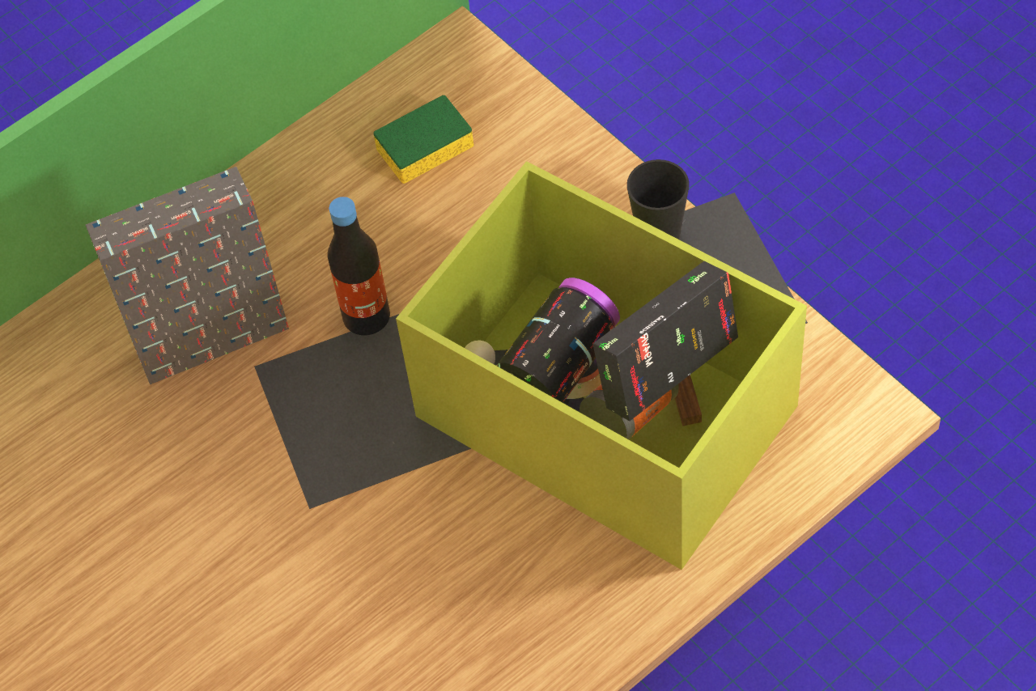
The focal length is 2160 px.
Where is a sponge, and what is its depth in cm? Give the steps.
Location: (423, 138)
Edges: (385, 159), (462, 117)
Span in the image = √((462 − 385)² + (159 − 117)²) = 88 px
Actual span ≈ 11.6 cm
Distance = focal length × actual span / span in the image = 2160 × 11.6 / 88 = 284.7 cm
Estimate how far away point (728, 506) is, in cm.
253.3
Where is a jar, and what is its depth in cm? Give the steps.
Location: (561, 338)
Edges: (529, 384), (598, 289)
Span in the image = √((598 − 529)² + (384 − 289)²) = 117 px
Actual span ≈ 14.0 cm
Distance = focal length × actual span / span in the image = 2160 × 14.0 / 117 = 258.5 cm
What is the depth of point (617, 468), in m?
2.38
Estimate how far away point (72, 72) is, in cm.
375.4
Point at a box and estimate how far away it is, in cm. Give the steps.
Location: (190, 274)
Edges: (117, 304), (265, 245)
Span in the image = √((265 − 117)² + (304 − 245)²) = 159 px
Actual span ≈ 18.5 cm
Distance = focal length × actual span / span in the image = 2160 × 18.5 / 159 = 251.3 cm
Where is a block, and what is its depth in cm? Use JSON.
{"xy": [688, 403], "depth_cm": 258.4}
